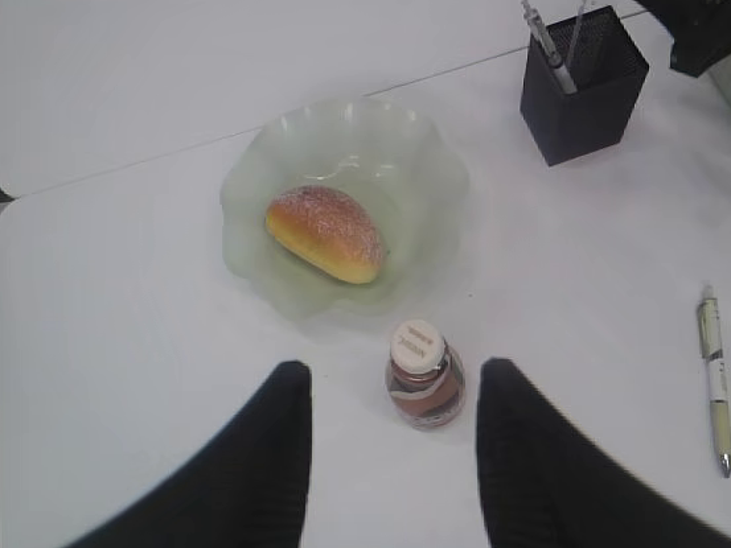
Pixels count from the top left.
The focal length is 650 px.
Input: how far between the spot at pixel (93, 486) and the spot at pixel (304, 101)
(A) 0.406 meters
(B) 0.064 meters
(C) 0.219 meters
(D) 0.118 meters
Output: (A)
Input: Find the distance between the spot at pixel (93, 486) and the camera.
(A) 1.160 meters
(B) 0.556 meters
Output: (B)
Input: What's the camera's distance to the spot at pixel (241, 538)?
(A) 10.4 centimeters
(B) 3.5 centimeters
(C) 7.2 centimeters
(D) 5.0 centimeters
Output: (C)
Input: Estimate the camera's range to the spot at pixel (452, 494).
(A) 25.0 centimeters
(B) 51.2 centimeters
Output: (B)
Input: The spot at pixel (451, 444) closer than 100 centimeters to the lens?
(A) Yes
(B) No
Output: (A)
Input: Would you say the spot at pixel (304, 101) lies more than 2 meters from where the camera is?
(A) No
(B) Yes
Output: (A)
